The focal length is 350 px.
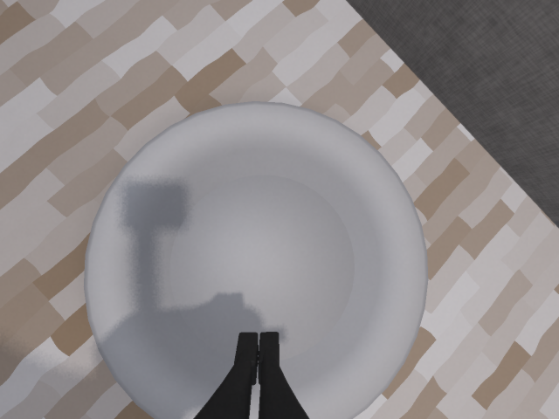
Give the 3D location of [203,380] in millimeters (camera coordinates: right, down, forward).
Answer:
(-56, 127, 261)

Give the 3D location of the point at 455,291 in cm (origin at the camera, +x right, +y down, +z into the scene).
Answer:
(15.5, 7.2, 30.9)

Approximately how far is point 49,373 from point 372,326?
0.244 m

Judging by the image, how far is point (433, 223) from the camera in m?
0.312

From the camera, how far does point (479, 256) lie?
316mm

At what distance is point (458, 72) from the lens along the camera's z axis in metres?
0.649

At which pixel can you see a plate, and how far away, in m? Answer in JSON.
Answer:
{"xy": [256, 261], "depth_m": 0.281}

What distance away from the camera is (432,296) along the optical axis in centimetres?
30.6

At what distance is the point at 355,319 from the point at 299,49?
23.6 centimetres

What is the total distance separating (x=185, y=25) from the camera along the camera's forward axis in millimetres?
295

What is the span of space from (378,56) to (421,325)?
241 millimetres

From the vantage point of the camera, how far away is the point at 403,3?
2.063 ft

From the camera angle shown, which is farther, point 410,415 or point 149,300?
point 410,415

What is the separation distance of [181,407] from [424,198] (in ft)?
0.844

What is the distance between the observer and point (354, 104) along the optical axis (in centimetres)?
31.1

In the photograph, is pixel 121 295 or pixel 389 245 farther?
pixel 389 245

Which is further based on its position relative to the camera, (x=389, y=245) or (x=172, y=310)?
(x=389, y=245)

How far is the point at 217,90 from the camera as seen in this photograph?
294mm
